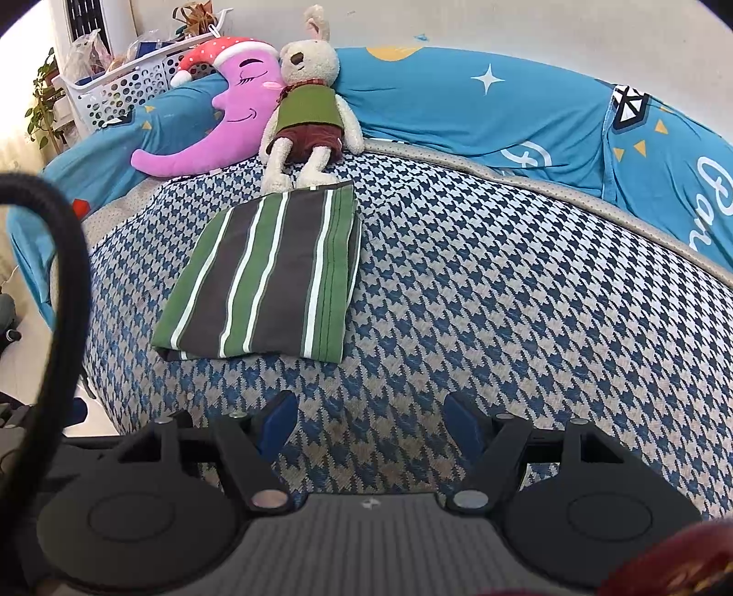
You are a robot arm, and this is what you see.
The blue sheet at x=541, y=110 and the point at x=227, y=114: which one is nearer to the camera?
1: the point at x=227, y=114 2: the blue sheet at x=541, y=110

2

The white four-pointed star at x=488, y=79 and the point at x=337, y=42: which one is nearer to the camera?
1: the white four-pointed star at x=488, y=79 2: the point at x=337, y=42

1

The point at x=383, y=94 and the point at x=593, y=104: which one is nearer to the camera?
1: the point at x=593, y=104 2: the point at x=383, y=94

1

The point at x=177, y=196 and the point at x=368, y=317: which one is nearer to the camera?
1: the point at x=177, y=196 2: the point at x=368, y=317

2

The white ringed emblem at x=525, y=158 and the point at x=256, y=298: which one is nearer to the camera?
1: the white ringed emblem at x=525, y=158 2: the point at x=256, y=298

2

